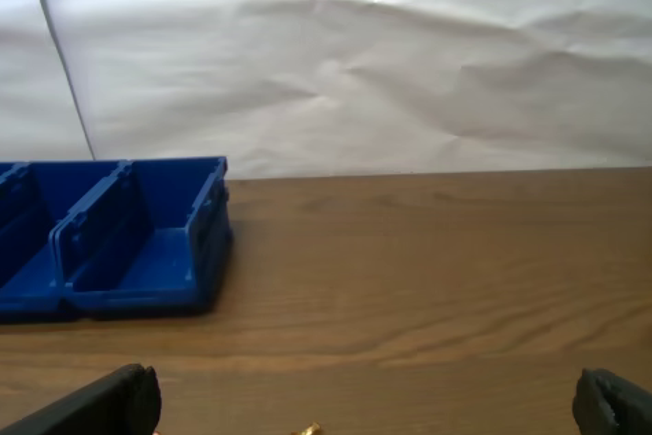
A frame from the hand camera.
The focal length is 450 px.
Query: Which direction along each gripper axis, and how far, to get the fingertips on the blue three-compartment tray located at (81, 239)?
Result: left: 23.1 centimeters / down: 9.7 centimeters / forward: 22.8 centimeters
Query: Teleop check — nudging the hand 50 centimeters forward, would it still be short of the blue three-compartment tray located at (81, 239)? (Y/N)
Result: N
